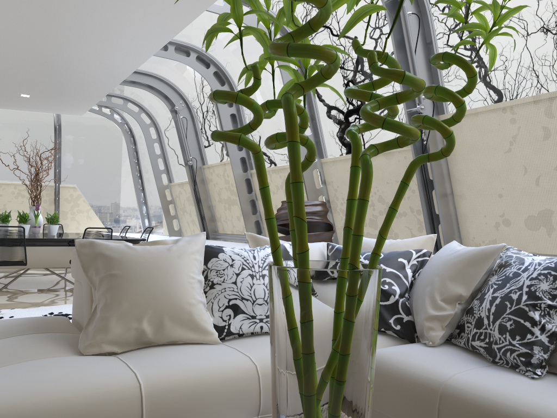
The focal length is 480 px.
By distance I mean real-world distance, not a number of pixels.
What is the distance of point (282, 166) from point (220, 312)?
3.82 meters

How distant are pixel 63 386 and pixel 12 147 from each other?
31.3 feet

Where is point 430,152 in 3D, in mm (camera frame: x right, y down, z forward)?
(1221, -456, 3873)

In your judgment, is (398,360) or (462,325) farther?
(462,325)

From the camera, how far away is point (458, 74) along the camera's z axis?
12.3ft

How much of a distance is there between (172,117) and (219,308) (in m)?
6.69

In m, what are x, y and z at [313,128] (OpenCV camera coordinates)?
(0.38, -0.88, 5.27)

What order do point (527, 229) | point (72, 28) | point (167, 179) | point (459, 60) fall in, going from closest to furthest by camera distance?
point (459, 60) → point (527, 229) → point (72, 28) → point (167, 179)

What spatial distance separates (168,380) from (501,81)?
307 centimetres

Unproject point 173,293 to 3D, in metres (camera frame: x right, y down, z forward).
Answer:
(-0.45, 0.36, 2.07)

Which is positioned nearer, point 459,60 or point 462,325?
point 459,60

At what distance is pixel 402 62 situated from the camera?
383 centimetres

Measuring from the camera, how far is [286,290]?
0.79 meters

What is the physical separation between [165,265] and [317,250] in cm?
101

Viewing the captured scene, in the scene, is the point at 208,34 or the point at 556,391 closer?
the point at 208,34

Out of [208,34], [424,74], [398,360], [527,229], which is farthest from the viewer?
[424,74]

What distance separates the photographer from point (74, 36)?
499 cm

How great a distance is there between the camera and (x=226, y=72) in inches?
250

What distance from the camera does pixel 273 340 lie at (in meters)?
0.82

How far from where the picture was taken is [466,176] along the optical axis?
382 centimetres

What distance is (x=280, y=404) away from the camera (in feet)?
2.64

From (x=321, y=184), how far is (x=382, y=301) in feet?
9.98

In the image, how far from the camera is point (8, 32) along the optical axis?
4.93m
